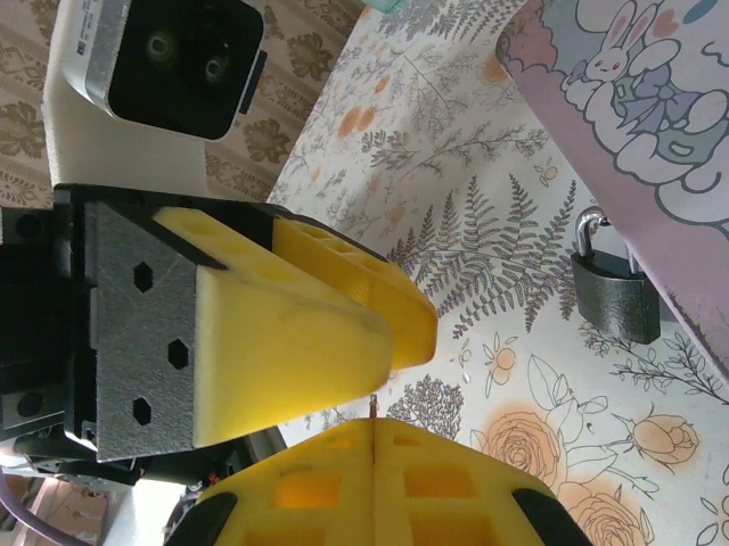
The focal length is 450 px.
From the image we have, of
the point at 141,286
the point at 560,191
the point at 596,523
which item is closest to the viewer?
the point at 141,286

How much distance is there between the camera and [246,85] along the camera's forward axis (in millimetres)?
140

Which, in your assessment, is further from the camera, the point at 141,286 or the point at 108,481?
the point at 108,481

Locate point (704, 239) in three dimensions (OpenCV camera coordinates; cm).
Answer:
(7.2, -0.7, 9.3)

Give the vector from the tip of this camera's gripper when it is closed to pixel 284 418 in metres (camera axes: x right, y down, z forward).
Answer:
(-0.018, -0.007, -0.006)

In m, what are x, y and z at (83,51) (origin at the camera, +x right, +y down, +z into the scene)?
(-0.070, -0.055, 0.108)

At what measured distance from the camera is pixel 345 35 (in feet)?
2.218

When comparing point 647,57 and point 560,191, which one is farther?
point 560,191

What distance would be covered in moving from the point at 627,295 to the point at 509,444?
0.272ft

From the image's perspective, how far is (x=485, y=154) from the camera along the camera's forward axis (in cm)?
27.9

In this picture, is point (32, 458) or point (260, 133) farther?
point (260, 133)

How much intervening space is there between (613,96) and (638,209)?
40mm

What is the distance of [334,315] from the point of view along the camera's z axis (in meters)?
0.089

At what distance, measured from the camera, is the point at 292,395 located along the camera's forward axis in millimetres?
87

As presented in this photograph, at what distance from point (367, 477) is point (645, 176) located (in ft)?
0.320

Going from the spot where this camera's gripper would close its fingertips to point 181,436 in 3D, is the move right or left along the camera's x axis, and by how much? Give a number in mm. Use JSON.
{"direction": "left", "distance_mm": 37}

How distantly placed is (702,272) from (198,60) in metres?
0.134

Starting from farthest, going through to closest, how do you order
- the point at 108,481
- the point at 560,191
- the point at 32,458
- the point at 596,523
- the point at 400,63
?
the point at 400,63
the point at 108,481
the point at 32,458
the point at 560,191
the point at 596,523

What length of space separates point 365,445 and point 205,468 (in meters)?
0.364

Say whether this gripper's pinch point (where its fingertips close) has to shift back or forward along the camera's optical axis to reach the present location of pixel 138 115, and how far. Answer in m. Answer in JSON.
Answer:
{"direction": "forward", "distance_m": 0.024}

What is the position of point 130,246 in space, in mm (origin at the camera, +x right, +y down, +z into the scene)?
(-48, -5, 90)

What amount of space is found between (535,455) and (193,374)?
153 mm

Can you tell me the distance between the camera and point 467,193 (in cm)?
27.9

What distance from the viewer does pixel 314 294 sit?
91 mm

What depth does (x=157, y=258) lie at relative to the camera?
0.086 m

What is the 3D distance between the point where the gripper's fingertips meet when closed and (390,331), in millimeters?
23

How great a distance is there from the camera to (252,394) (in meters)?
0.084
